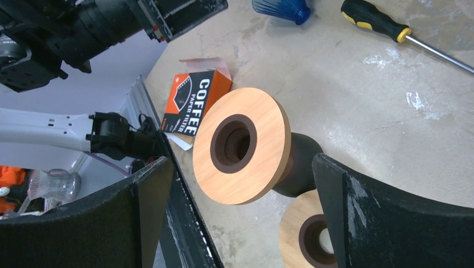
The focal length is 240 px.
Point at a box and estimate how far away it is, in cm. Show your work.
Position in the image: (199, 86)
Edges: (166, 134), (217, 57)
Span in the image = sqrt((217 - 166)^2 + (134 - 57)^2) = 92 px
Physical span: about 18.3 cm
Depth = focal length * physical span / span in the image = 240 * 18.3 / 92 = 47.7 cm
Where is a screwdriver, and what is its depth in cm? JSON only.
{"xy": [361, 12], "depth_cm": 32.3}
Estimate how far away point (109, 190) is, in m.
0.097
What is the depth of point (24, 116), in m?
0.438
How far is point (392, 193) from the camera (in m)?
0.085
